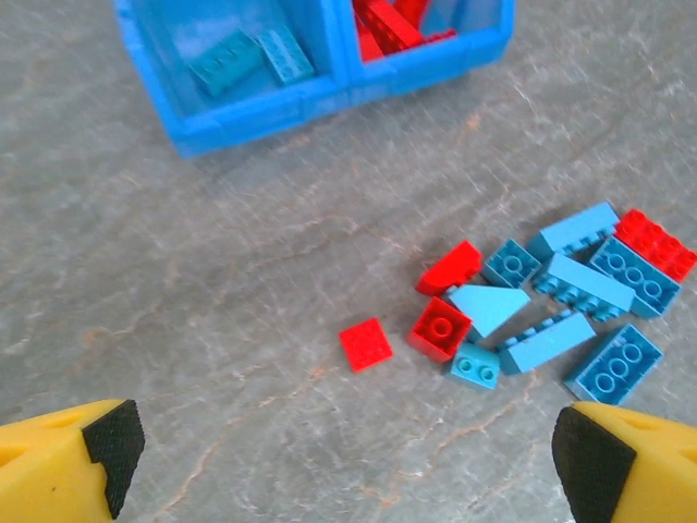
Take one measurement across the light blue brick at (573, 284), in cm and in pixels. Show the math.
Real size ≈ 6.6 cm
Endpoints: (542, 269), (627, 310)
Apparent size = sqrt((627 - 542)^2 + (310 - 269)^2) = 94 px
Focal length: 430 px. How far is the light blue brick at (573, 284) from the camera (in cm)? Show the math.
Distance from the camera = focal length * real size / apparent size = 430 * 6.6 / 94 = 30.2 cm
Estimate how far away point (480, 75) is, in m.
0.422
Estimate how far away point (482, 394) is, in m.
0.321
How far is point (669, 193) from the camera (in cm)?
37.9
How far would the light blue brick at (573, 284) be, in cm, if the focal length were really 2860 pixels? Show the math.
Distance from the camera = focal length * real size / apparent size = 2860 * 6.6 / 94 = 200.8 cm
